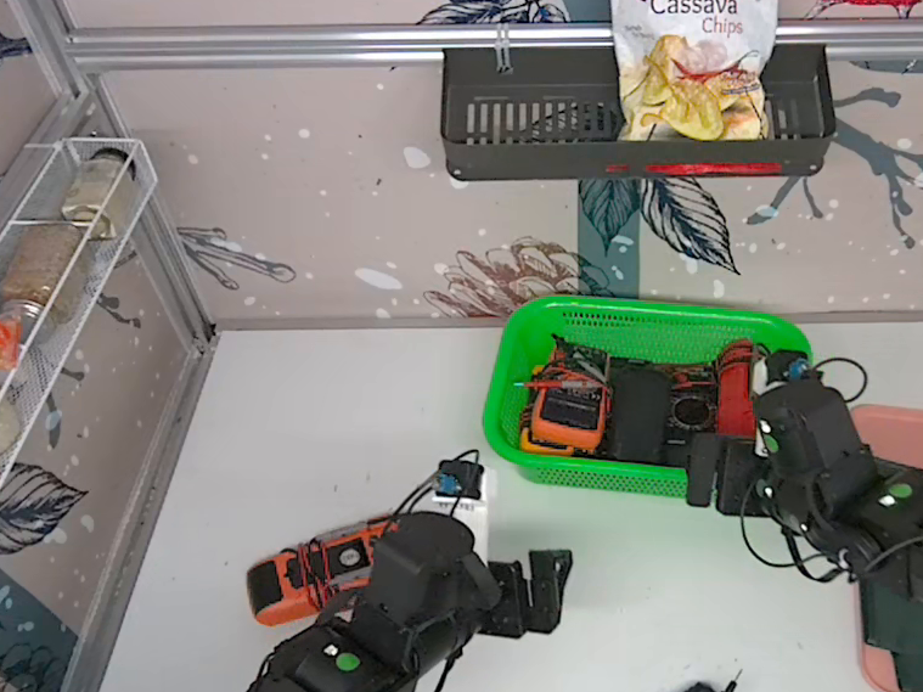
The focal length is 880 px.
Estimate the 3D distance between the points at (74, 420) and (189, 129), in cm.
36.7
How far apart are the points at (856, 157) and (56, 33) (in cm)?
91.8
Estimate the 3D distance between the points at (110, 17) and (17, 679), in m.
0.690
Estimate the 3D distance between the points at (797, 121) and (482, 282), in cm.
48.9
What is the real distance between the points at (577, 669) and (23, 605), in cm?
56.9
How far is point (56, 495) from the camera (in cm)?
96.7
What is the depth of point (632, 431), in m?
1.024
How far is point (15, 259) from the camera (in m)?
0.785
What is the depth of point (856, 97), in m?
1.055
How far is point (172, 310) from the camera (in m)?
1.217
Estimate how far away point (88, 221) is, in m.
0.830
